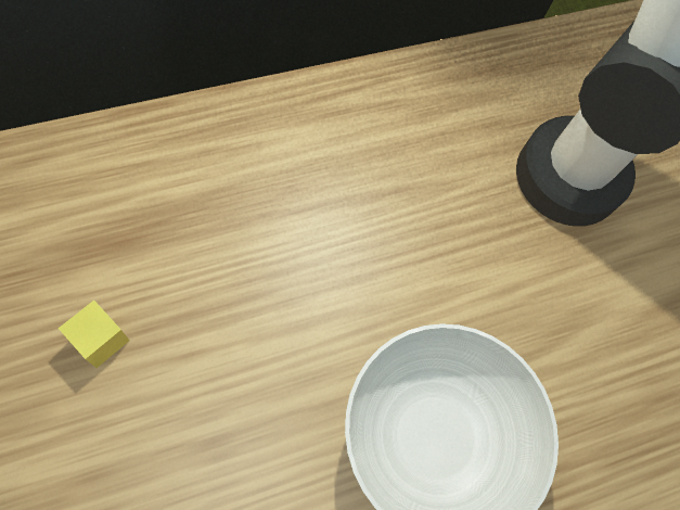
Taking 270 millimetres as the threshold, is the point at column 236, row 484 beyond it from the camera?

Yes.

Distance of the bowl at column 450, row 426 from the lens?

Depth: 509 millimetres.

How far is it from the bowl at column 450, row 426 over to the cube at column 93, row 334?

Straight line: 289 millimetres.

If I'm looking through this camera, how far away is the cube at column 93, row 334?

Depth: 480 millimetres.

